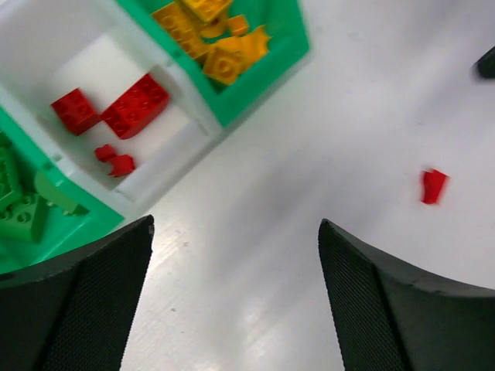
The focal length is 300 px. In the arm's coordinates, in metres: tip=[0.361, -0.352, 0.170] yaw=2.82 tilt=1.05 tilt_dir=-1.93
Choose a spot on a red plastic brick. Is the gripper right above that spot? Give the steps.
Red plastic brick: at (141, 103)
Going straight down, the gripper lands at: (233, 231)
Error right in the image ≈ -0.089 m
Error up in the image ≈ 0.119 m
Image right, in the arm's axes = (cos(yaw), sin(yaw)) = (cos(2.82), sin(2.82)) = (-0.949, 0.316)
Image up, in the arm's axes = (-sin(yaw), cos(yaw)) = (-0.316, -0.949)
Move = error right × image right + error up × image up = -0.089 × (-0.949, 0.316) + 0.119 × (-0.316, -0.949) = (0.047, -0.141) m
Goal = tip + move = (0.361, -0.352) + (0.047, -0.141) = (0.408, -0.493) m
Distance to move = √(0.047² + (-0.141)²) = 0.149 m
Lined up (within 0.02 m)? 0.149 ≥ 0.02, so no
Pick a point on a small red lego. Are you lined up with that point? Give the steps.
Small red lego: at (124, 166)
Going straight down, the gripper lands at: (233, 231)
Error right in the image ≈ -0.105 m
Error up in the image ≈ 0.060 m
Image right, in the arm's axes = (cos(yaw), sin(yaw)) = (cos(2.82), sin(2.82)) = (-0.949, 0.316)
Image up, in the arm's axes = (-sin(yaw), cos(yaw)) = (-0.316, -0.949)
Move = error right × image right + error up × image up = -0.105 × (-0.949, 0.316) + 0.060 × (-0.316, -0.949) = (0.081, -0.090) m
Goal = tip + move = (0.361, -0.352) + (0.081, -0.090) = (0.442, -0.442) m
Distance to move = √(0.081² + (-0.090)²) = 0.121 m
Lined up (within 0.02 m)? 0.121 ≥ 0.02, so no
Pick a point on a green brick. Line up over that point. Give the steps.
Green brick: at (23, 219)
Going straight down, the gripper lands at: (233, 231)
Error right in the image ≈ -0.191 m
Error up in the image ≈ 0.008 m
Image right, in the arm's axes = (cos(yaw), sin(yaw)) = (cos(2.82), sin(2.82)) = (-0.949, 0.316)
Image up, in the arm's axes = (-sin(yaw), cos(yaw)) = (-0.316, -0.949)
Move = error right × image right + error up × image up = -0.191 × (-0.949, 0.316) + 0.008 × (-0.316, -0.949) = (0.179, -0.068) m
Goal = tip + move = (0.361, -0.352) + (0.179, -0.068) = (0.540, -0.420) m
Distance to move = √(0.179² + (-0.068)²) = 0.191 m
Lined up already (within 0.02 m)? 0.191 ≥ 0.02, so no
